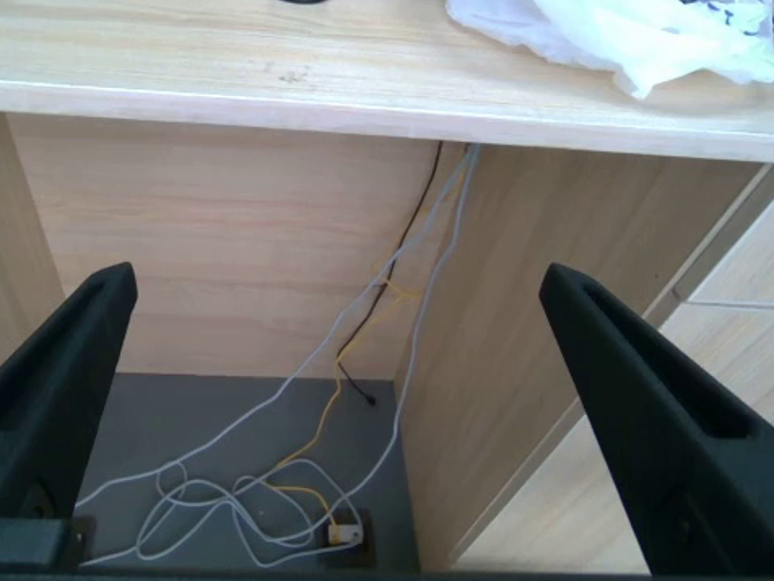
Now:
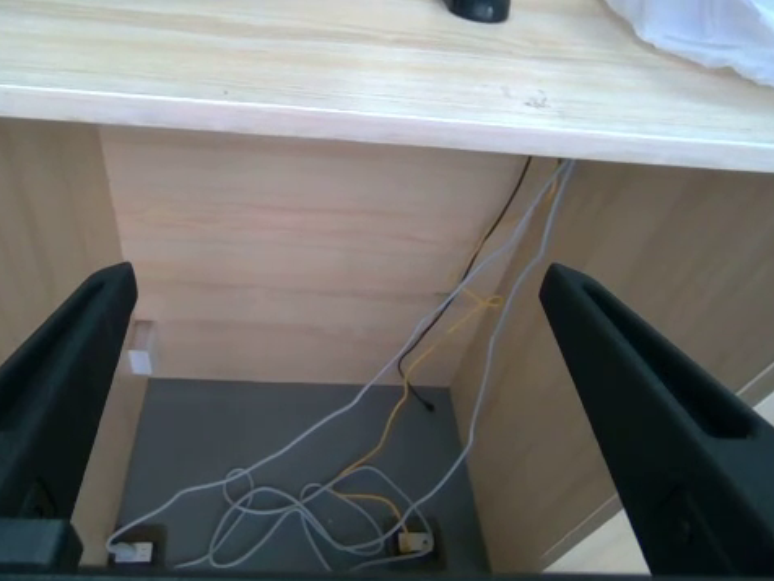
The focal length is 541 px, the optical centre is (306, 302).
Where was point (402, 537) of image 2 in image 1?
[331, 529]
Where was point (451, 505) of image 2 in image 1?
[382, 497]
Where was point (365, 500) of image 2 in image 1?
[296, 492]
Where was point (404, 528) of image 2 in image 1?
[331, 519]
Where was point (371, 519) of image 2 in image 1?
[302, 511]
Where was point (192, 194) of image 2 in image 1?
[108, 185]
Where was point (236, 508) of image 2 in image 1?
[167, 500]
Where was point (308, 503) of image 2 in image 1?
[239, 495]
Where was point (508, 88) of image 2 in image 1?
[266, 62]
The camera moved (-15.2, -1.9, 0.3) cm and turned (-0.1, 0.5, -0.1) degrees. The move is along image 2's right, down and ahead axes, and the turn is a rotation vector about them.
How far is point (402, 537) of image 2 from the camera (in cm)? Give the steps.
In image 1: (331, 529)
Lens distortion: small
With the camera's turn undone = (331, 529) rotated by (0.1, -0.5, 0.1) degrees = (326, 528)
Disparity in x = 326 − 402 = -76 px
Pixels from centre = 326 − 306 = 20 px
Depth = (focal length × move right − pixels from centre × move ahead) ÷ disparity = (541 × (-15.2) − 20 × 0.3) ÷ (-76) = (-8223.2 − 6) ÷ (-76) = -8229.2 ÷ (-76) = 108.3 cm
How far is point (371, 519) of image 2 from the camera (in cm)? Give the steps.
In image 1: (302, 511)
Lens distortion: small
With the camera's turn undone = (302, 511) rotated by (0.1, -0.5, 0.1) degrees = (297, 510)
Disparity in x = 297 − 371 = -74 px
Pixels from centre = 297 − 306 = -9 px
Depth = (focal length × move right − pixels from centre × move ahead) ÷ disparity = (541 × (-15.2) − (-9) × 0.3) ÷ (-74) = (-8223.2 − (-2.7)) ÷ (-74) = -8220.5 ÷ (-74) = 111.1 cm
